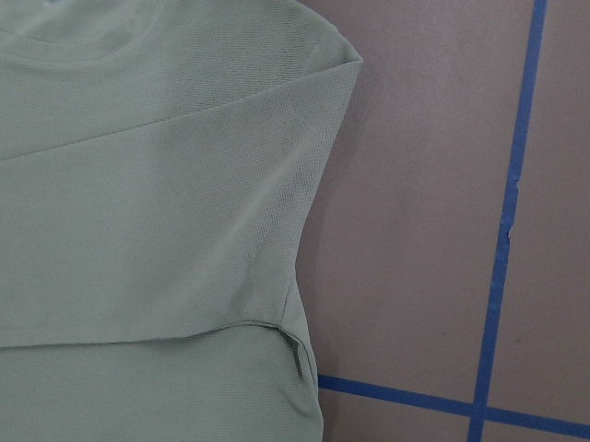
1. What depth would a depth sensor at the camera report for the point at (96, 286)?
About 33.0 centimetres from the camera.
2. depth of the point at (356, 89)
34.2 centimetres from the camera.
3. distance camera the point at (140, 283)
The depth is 32.8 centimetres.
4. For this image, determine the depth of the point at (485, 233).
Looks like 32.7 centimetres.
